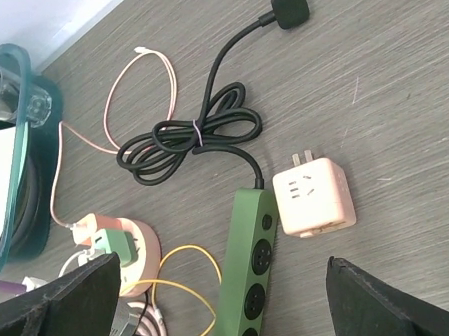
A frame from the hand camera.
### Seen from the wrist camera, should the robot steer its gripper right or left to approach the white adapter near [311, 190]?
right

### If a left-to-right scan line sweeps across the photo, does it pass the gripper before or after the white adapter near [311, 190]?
before

